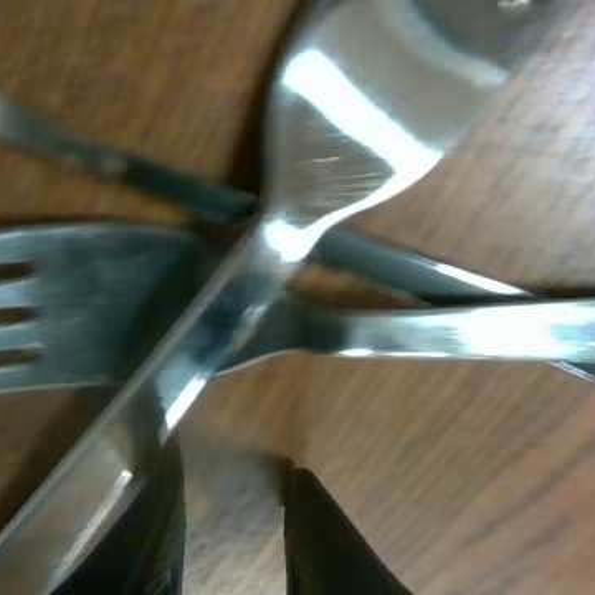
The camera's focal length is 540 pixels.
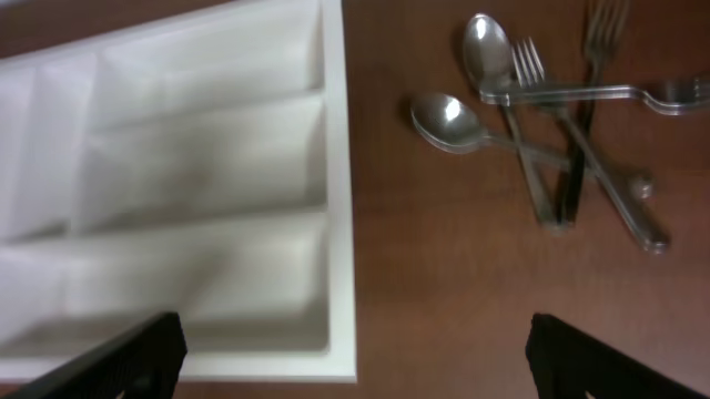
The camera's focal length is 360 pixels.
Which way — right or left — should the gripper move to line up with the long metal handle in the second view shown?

right

